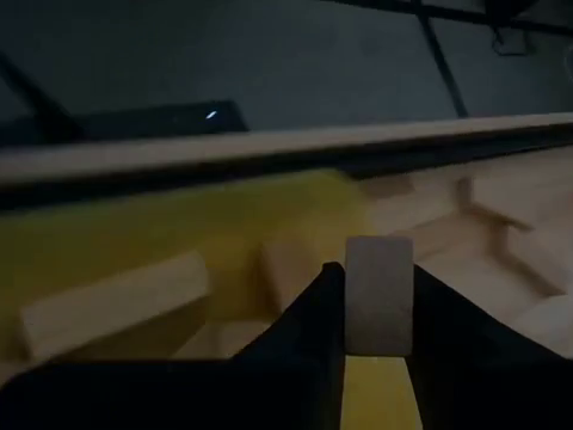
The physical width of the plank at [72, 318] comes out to 23 mm.
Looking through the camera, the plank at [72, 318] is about 158 mm away.
